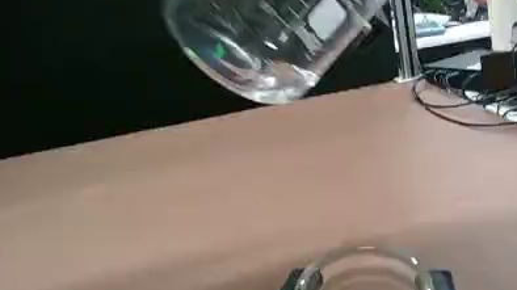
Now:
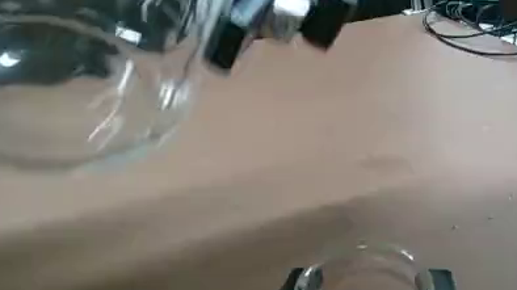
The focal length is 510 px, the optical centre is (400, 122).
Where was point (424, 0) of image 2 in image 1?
[414, 68]
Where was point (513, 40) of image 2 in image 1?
[497, 108]
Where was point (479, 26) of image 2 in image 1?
[465, 95]
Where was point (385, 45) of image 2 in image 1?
[374, 114]
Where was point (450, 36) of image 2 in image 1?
[437, 105]
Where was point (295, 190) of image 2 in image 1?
[278, 268]
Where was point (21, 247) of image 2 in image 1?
out of view
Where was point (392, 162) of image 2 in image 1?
[372, 238]
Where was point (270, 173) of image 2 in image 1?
[256, 250]
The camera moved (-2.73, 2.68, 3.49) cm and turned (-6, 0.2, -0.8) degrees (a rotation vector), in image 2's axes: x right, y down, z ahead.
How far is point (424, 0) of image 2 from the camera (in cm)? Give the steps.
Match in image 1: (414, 68)
Lens distortion: small
Without the rotation = (414, 68) rotated by (6, -0.2, 0.8) degrees = (414, 13)
Shift in y = 13 - 0 = 13 px
Pixels from centre = 13 - 122 = -109 px
Depth = (focal length * move down - pixels from centre * move ahead) / shift = (510 * 2.68 - (-109) * 3.49) / 13 = (1366.8 - (-380.41)) / 13 = 1747.21 / 13 = 134.4 cm
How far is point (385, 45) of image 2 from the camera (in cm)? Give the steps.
Match in image 1: (374, 114)
Lens distortion: small
Without the rotation = (374, 114) rotated by (6, -0.2, 0.8) degrees = (373, 60)
Shift in y = 60 - 45 = 15 px
Pixels from centre = 60 - 122 = -62 px
Depth = (focal length * move down - pixels from centre * move ahead) / shift = (510 * 2.68 - (-62) * 3.49) / 15 = (1366.8 - (-216.38)) / 15 = 1583.18 / 15 = 105.5 cm
